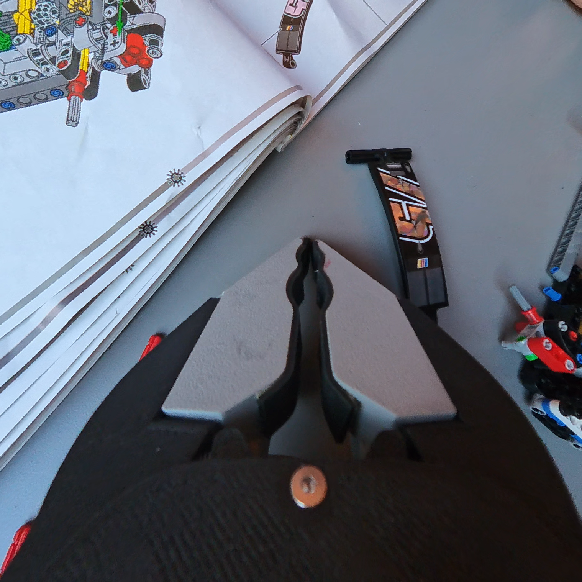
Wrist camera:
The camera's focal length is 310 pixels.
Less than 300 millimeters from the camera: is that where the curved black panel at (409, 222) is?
yes

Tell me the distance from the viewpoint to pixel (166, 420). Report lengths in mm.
68

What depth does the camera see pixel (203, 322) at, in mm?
89

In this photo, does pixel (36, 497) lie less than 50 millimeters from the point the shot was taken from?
no

